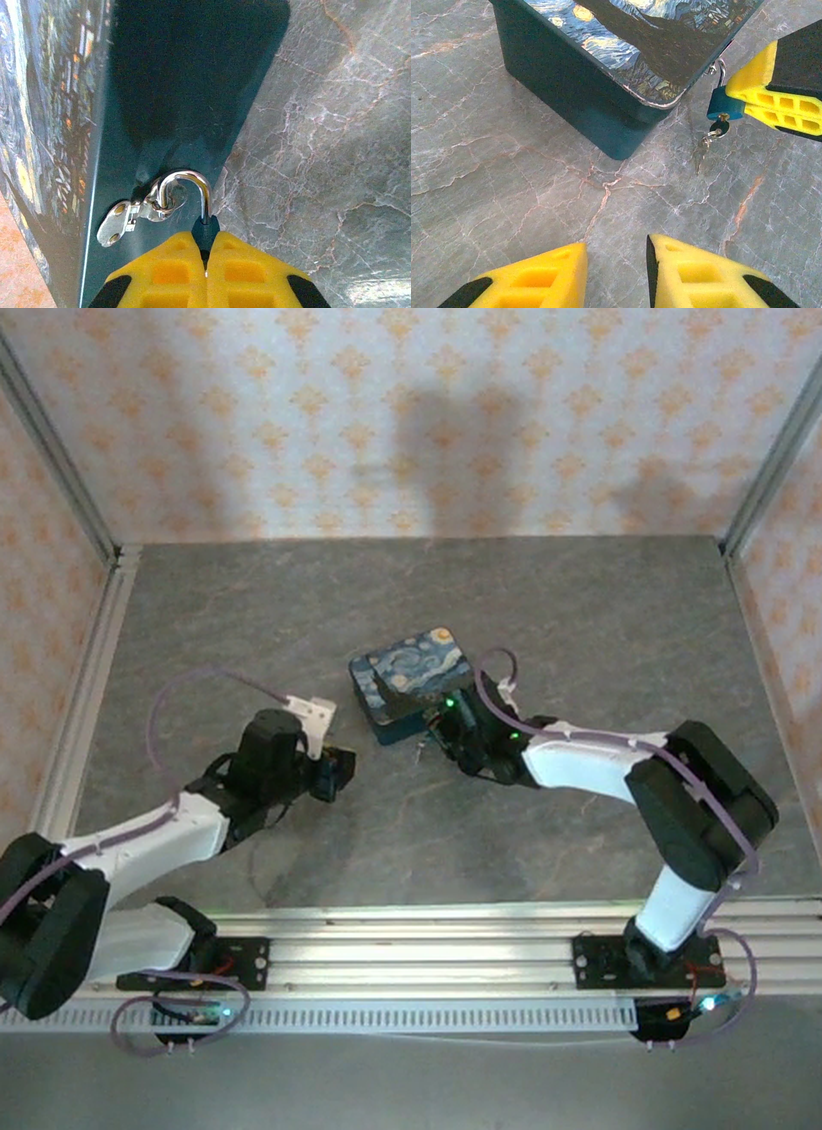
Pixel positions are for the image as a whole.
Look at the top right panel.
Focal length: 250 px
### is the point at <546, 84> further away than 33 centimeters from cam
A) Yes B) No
B) No

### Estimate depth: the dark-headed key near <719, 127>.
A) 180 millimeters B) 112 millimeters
A) 180 millimeters

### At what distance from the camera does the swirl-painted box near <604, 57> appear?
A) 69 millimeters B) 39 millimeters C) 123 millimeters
C) 123 millimeters

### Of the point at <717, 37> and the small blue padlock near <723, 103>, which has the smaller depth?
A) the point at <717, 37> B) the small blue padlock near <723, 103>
A) the point at <717, 37>

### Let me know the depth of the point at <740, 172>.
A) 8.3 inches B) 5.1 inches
A) 8.3 inches

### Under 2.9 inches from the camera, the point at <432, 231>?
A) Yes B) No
B) No

